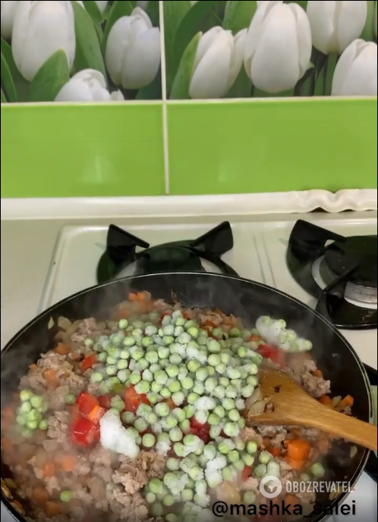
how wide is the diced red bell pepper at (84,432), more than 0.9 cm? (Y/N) Y
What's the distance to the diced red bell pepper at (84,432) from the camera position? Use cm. 60.8
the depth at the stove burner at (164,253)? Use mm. 765
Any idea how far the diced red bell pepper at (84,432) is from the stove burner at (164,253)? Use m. 0.217
